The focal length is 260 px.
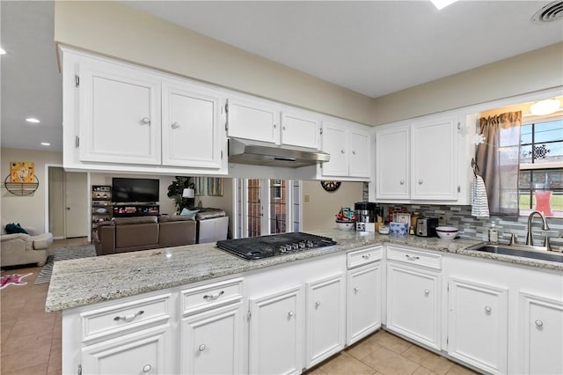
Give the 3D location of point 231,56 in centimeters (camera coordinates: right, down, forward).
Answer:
(-38, -100, 201)

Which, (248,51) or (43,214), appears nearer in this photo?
(248,51)

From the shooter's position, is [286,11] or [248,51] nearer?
[286,11]

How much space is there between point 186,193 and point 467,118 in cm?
356

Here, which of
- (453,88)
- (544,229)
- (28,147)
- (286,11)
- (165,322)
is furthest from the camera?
(28,147)

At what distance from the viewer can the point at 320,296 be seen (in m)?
2.03

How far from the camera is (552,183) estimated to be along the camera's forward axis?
7.36ft

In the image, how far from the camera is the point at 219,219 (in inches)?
136

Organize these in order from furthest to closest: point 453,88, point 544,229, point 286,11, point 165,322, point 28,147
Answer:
point 28,147 > point 453,88 > point 544,229 > point 286,11 > point 165,322

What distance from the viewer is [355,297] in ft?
7.57

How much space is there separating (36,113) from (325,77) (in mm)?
3988

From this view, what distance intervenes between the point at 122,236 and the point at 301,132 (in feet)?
12.3

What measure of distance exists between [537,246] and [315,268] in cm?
185

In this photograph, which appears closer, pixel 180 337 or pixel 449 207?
pixel 180 337

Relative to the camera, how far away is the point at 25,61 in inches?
87.7

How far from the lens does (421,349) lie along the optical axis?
229cm

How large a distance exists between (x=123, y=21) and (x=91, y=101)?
533 millimetres

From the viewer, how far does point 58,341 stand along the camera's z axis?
2.54 meters

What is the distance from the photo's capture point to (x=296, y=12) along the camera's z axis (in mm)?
1612

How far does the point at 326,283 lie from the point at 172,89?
70.9 inches

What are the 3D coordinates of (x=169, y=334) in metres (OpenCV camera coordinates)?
(-0.58, 0.76, 1.36)

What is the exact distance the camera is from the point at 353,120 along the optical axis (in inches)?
113

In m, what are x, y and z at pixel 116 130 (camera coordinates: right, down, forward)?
(-0.99, -0.34, 1.57)
